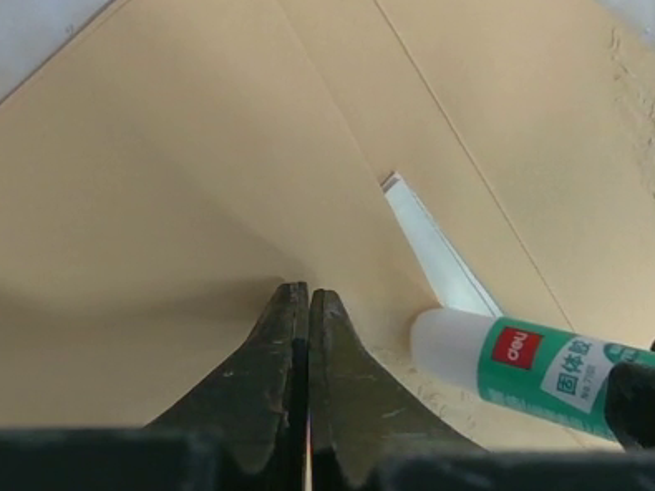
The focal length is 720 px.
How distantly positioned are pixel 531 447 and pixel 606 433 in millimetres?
80

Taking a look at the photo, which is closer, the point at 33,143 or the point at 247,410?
the point at 247,410

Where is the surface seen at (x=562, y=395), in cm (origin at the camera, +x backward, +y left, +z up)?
(-14.0, -4.5, -2.9)

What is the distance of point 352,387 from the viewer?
9.2cm

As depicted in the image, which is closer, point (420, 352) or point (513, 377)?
point (513, 377)

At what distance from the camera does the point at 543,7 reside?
6.38 inches

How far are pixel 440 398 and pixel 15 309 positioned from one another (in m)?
0.11

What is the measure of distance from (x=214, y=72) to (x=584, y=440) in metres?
0.16

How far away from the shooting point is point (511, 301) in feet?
0.62

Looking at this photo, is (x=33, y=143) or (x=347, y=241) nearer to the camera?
(x=33, y=143)

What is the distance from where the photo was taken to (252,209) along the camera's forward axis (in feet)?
0.46

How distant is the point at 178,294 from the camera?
5.48 inches

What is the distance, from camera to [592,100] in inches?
7.09

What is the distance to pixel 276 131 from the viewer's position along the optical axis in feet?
0.45

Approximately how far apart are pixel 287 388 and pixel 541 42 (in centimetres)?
11.2

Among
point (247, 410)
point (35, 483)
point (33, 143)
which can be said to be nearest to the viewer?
point (35, 483)

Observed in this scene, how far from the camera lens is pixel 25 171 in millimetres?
118

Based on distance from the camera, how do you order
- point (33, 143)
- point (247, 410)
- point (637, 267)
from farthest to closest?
point (637, 267), point (33, 143), point (247, 410)

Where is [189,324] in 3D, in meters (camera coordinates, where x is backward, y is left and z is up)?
(-0.143, 0.028, -0.016)

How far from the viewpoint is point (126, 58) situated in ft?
0.39

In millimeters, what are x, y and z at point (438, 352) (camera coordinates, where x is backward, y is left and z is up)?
(-166, -25, -24)

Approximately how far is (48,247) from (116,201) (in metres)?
0.01
